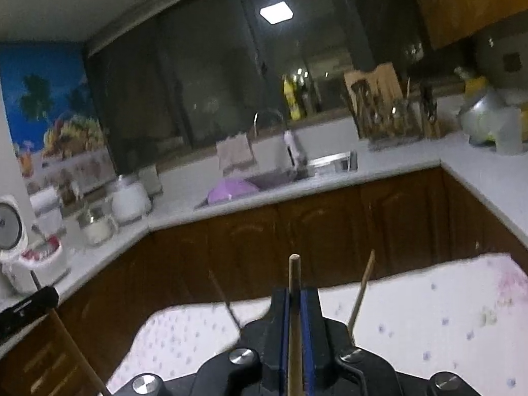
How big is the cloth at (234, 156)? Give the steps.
Physical span ≈ 20.0 cm
Edges: (229, 137), (238, 168)
Span in the image = √((238 − 229)² + (168 − 137)²) = 32 px
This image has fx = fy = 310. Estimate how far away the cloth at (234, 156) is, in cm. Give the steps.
Distance = focal length × physical span / span in the image = 310 × 20.0 / 32 = 193.8 cm
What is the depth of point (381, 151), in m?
1.517
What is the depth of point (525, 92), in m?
1.072
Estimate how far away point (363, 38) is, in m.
1.640
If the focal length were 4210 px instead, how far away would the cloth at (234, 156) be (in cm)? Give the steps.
Distance = focal length × physical span / span in the image = 4210 × 20.0 / 32 = 2631.2 cm
